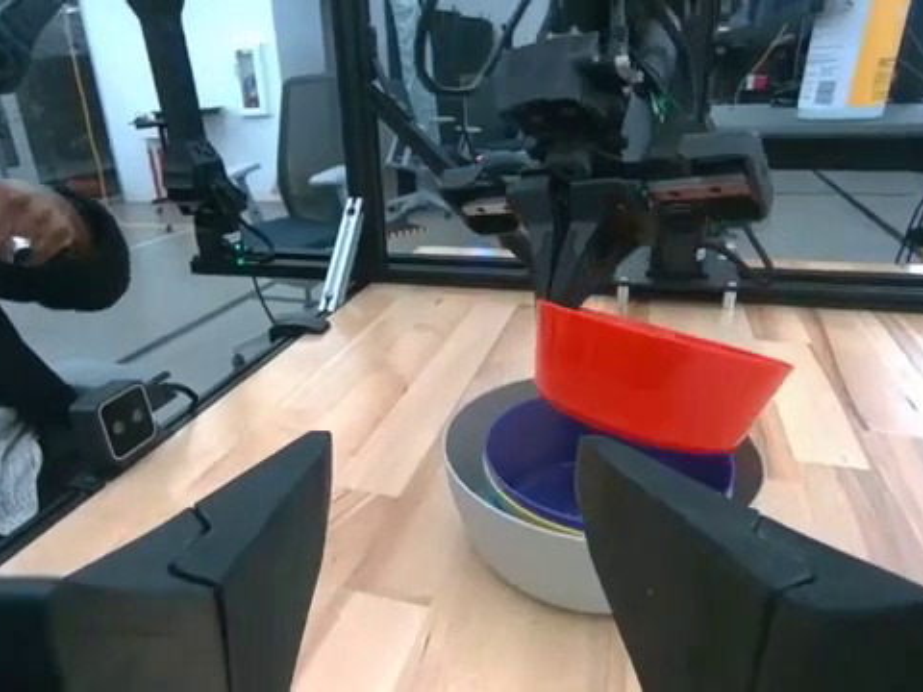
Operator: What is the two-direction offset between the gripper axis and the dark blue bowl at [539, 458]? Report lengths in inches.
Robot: right 2.6in; down 5.2in
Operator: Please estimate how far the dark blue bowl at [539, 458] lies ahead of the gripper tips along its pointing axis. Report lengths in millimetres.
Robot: approx. 224mm
